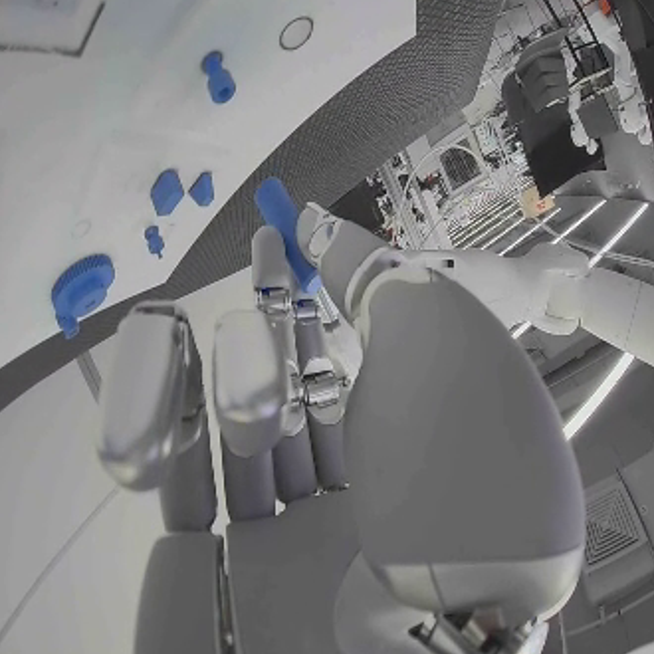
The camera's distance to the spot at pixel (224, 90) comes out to 11 cm.
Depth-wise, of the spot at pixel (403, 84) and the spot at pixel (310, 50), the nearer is the spot at pixel (310, 50).
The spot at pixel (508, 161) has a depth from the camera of 265 cm.
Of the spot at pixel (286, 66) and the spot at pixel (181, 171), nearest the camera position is the spot at pixel (286, 66).
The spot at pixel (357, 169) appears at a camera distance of 47 cm.
